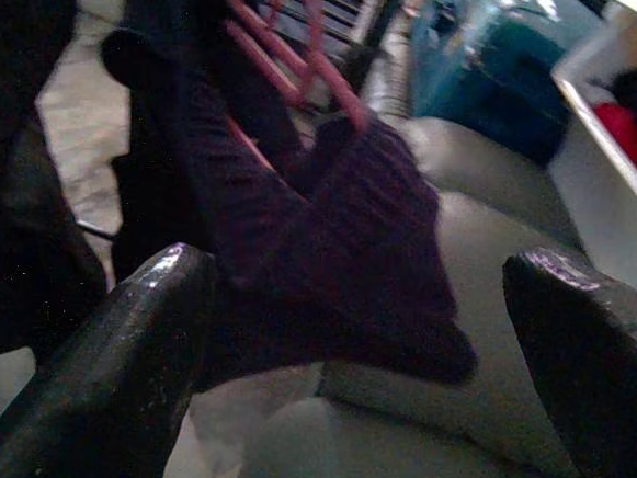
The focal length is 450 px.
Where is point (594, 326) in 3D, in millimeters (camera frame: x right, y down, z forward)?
(43, 14, 69)

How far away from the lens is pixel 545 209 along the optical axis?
1.878 ft

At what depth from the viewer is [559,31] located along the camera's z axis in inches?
24.53

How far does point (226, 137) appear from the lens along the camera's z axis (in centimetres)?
22.1

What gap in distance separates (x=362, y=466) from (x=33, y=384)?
407mm

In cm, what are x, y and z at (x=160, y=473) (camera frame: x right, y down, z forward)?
(-2.6, 3.9, 7.6)

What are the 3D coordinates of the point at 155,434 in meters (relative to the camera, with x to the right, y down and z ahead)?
(-0.026, 0.031, 0.071)

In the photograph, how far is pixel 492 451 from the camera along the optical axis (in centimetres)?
45.2

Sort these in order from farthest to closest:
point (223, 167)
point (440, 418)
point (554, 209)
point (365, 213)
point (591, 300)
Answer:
point (554, 209), point (440, 418), point (223, 167), point (365, 213), point (591, 300)

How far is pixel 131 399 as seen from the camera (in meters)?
0.063

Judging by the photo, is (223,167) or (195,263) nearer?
(195,263)

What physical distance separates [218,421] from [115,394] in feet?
2.807

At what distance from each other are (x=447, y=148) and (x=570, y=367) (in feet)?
1.792

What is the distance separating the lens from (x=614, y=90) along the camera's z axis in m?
0.561

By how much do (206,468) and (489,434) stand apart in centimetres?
54.4

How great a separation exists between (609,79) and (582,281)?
0.626 m

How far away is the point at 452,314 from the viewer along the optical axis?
0.568 ft

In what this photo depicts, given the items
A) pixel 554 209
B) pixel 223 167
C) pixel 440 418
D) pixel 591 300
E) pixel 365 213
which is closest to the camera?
pixel 591 300

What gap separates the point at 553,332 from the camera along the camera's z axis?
8.1 centimetres

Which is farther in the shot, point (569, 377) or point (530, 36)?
point (530, 36)

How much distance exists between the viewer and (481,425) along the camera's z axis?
1.422ft

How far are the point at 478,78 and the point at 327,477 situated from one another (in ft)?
1.822

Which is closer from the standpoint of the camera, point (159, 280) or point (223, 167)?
point (159, 280)
